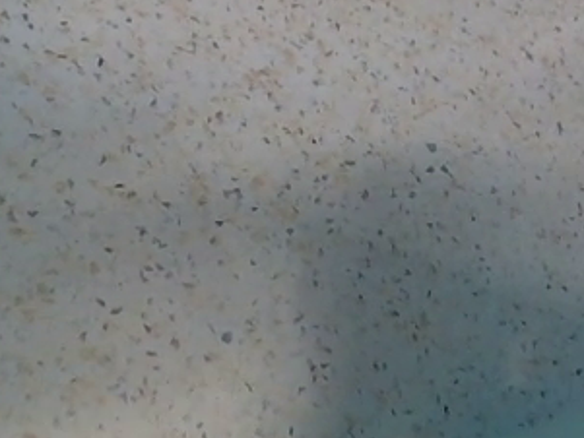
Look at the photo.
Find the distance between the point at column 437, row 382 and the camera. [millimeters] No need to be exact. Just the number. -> 237
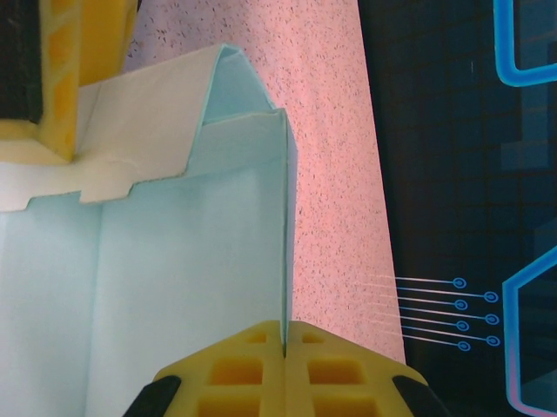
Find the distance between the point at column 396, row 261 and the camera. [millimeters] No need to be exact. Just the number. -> 539
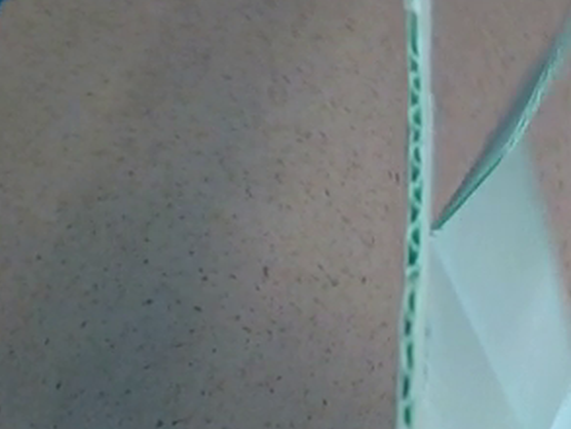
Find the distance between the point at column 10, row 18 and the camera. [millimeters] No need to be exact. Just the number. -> 632
